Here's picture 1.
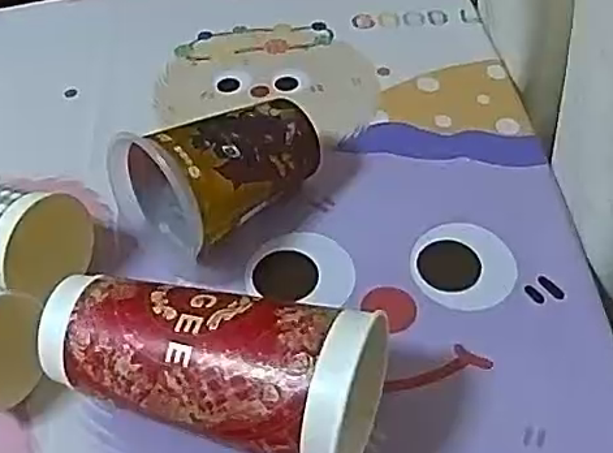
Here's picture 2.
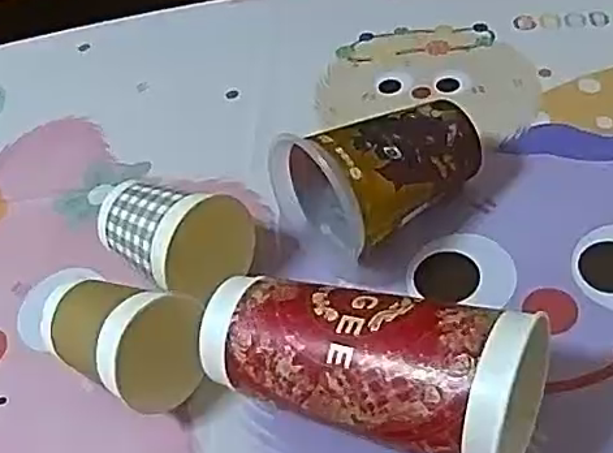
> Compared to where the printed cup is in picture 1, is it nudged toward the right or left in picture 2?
right
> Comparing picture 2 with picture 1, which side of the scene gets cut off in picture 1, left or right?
left
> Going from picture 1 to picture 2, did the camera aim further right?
no
